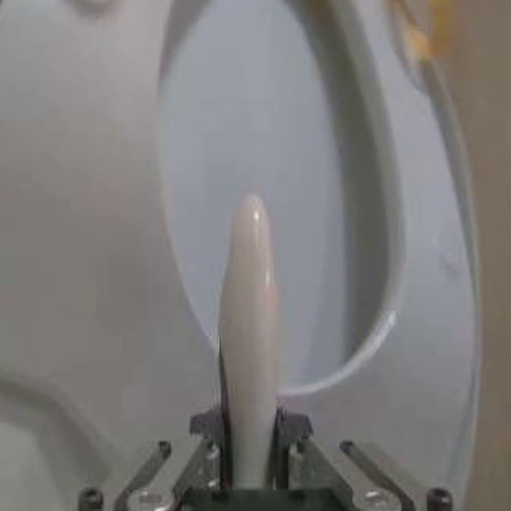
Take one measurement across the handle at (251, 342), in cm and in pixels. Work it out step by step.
True size ≈ 2.2 cm
Edge pixels: (220, 342), (279, 342)
Size in the image = 279 − 220 = 59 px
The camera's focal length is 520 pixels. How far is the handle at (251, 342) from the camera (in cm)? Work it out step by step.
Distance from the camera = focal length × true size / size in the image = 520 × 2.2 / 59 = 19.4 cm
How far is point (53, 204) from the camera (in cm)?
25.2
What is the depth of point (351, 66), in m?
0.444
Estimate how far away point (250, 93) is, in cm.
41.2
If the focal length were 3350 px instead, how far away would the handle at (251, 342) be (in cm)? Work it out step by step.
Distance from the camera = focal length × true size / size in the image = 3350 × 2.2 / 59 = 124.9 cm
